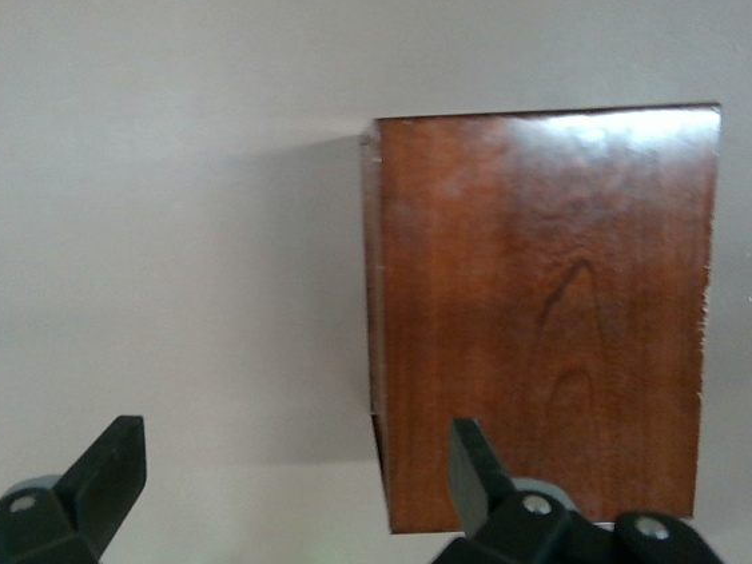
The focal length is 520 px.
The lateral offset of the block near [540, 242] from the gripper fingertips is 0.172 m right.
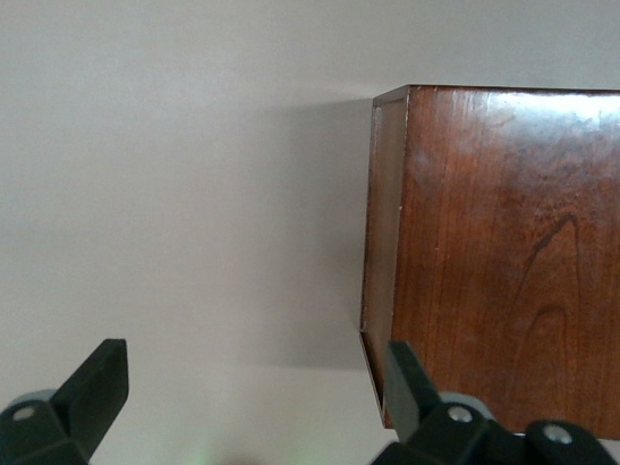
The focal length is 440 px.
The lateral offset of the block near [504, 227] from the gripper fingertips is 0.218 m right.
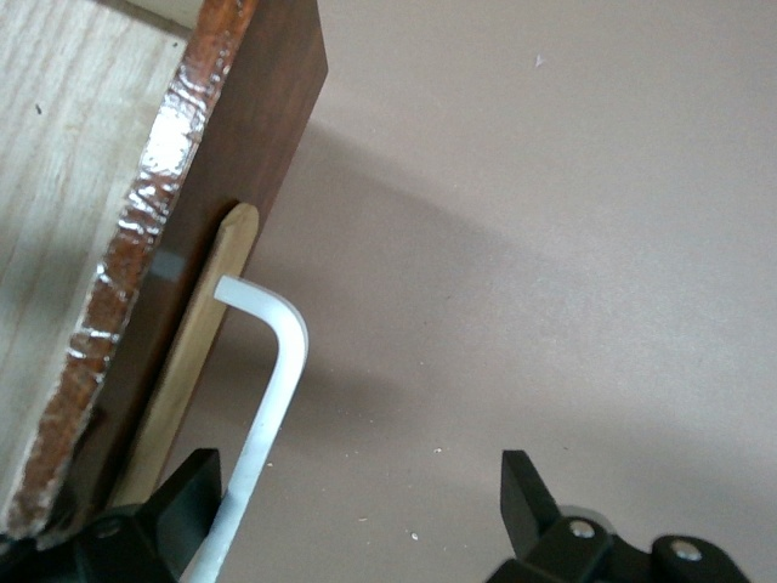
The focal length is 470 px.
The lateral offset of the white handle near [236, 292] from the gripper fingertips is 0.032 m left.
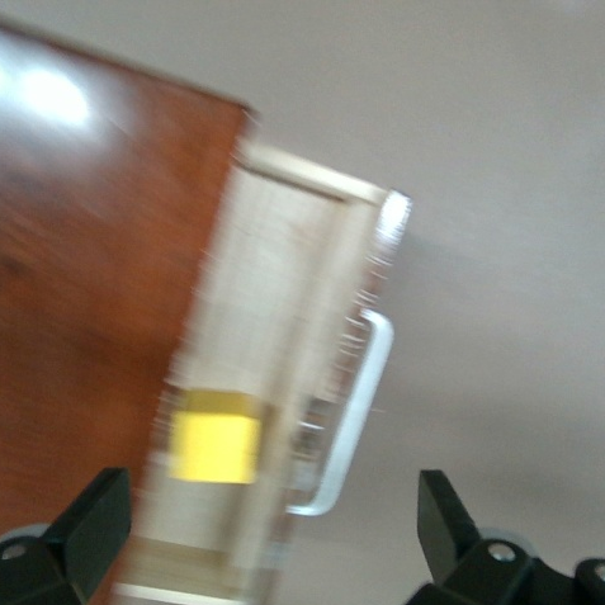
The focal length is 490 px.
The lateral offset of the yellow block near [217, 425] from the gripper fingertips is 0.051 m left.
